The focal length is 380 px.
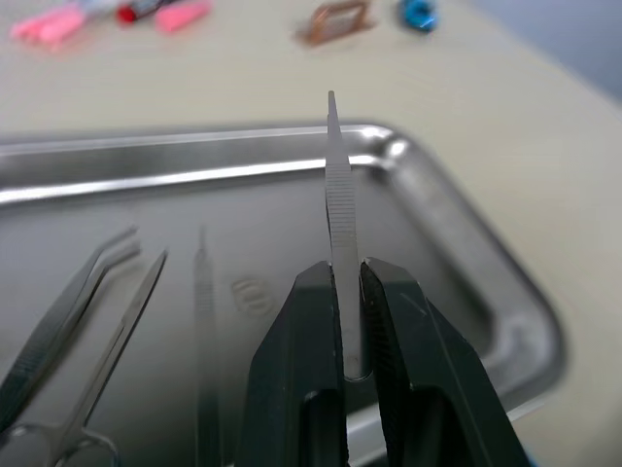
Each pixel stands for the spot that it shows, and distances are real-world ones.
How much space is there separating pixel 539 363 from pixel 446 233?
0.099 meters

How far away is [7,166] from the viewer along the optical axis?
7.58 inches

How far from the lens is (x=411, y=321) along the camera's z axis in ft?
0.224

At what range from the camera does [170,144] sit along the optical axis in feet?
0.743

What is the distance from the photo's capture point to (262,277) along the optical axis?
0.207 meters

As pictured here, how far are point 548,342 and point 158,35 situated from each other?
15.36 inches

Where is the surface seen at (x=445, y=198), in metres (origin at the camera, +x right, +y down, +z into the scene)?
(0.096, -0.022, 0.274)

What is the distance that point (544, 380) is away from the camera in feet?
0.624

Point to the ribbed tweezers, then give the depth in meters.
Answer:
[340,195], 0.108 meters

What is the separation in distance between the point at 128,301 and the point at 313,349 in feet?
0.483

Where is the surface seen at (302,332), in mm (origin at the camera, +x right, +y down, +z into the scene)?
(-2, 18, 67)

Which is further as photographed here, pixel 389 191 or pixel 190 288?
pixel 389 191

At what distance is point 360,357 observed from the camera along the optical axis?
0.270 ft

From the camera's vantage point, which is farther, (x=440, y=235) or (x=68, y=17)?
(x=68, y=17)

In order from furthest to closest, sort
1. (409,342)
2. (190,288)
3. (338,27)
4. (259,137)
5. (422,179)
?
(338,27) → (422,179) → (259,137) → (190,288) → (409,342)

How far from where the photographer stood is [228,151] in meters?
0.242

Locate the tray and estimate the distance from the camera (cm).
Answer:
[457, 253], 25.7 cm

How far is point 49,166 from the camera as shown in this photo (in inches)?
7.93
